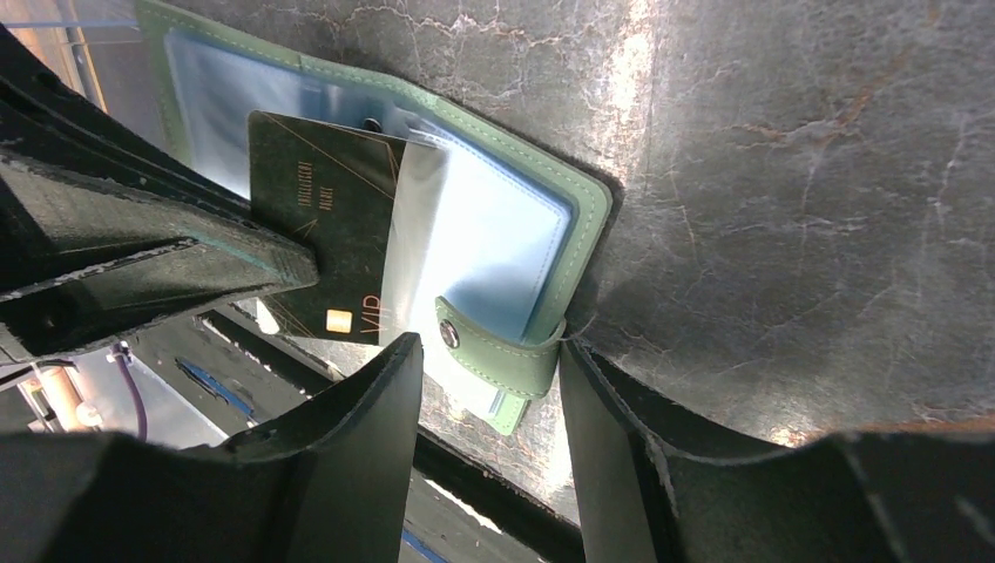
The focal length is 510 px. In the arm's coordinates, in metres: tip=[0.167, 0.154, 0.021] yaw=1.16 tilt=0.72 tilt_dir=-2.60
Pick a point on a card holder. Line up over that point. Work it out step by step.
Card holder: pixel (495, 340)
Going straight down, the gripper lands at: (491, 341)
Error right in the image ≈ 0.001 m
Error up in the image ≈ 0.000 m
Image right, in the arm's axes = (cos(yaw), sin(yaw)) = (cos(1.16), sin(1.16)) = (0.399, 0.917)
Image up, in the arm's axes = (-sin(yaw), cos(yaw)) = (-0.917, 0.399)
Move = error right × image right + error up × image up = 0.001 × (0.399, 0.917) + 0.000 × (-0.917, 0.399) = (0.000, 0.001) m
Target = tip + move = (0.167, 0.154) + (0.000, 0.001) = (0.167, 0.155) m
Distance to move = √(0.000² + 0.001²) = 0.001 m
Lined up before moving (within 0.02 m)? 0.001 < 0.02, so yes
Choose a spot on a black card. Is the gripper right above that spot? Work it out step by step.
Black card: pixel (323, 164)
Going straight down, the gripper lands at: (491, 341)
Error right in the image ≈ -0.055 m
Error up in the image ≈ 0.046 m
Image right, in the arm's axes = (cos(yaw), sin(yaw)) = (cos(1.16), sin(1.16)) = (0.399, 0.917)
Image up, in the arm's axes = (-sin(yaw), cos(yaw)) = (-0.917, 0.399)
Move = error right × image right + error up × image up = -0.055 × (0.399, 0.917) + 0.046 × (-0.917, 0.399) = (-0.064, -0.032) m
Target = tip + move = (0.167, 0.154) + (-0.064, -0.032) = (0.103, 0.122) m
Distance to move = √((-0.064)² + (-0.032)²) = 0.072 m
Lined up (within 0.02 m)? 0.072 ≥ 0.02, so no
